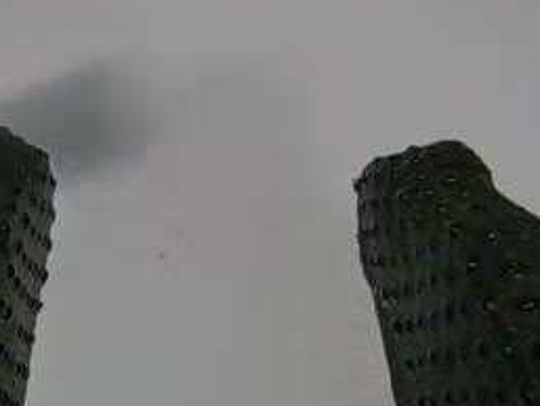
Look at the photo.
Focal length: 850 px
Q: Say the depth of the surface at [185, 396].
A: 19.6 cm or so.
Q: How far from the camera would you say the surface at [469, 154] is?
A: 9.5 cm from the camera.
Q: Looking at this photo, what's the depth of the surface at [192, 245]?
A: Somewhere near 23.1 cm.
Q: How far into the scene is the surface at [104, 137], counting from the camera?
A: Around 27.0 cm.
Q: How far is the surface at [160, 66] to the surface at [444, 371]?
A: It comes to 22.5 cm.
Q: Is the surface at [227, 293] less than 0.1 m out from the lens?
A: No
